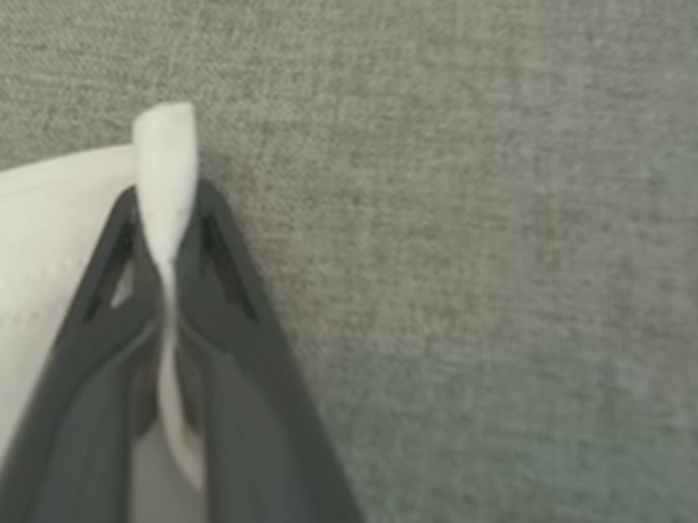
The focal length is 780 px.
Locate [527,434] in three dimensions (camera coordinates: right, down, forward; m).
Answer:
(0.018, 0.018, 0.094)

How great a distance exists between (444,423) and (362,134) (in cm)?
3.5

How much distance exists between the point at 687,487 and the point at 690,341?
0.60 inches

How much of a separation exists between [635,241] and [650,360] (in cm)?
1.3

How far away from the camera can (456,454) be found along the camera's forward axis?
3.63 inches

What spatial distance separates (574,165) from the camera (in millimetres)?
102

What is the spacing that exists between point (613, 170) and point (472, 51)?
0.072ft

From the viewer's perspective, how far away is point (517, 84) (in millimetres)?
105

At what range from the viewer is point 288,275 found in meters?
0.095

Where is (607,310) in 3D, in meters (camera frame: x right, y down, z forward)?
(0.028, 0.005, 0.098)

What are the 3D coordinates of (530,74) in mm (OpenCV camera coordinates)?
(23, -24, 105)

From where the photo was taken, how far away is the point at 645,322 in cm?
9.8

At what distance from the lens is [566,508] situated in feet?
0.303

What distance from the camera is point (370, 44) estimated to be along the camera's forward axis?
105 mm

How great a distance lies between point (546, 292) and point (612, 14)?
1.54 inches

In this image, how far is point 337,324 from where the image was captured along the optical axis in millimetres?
94

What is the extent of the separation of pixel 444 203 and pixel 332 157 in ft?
0.046

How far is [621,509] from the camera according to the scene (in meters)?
0.093
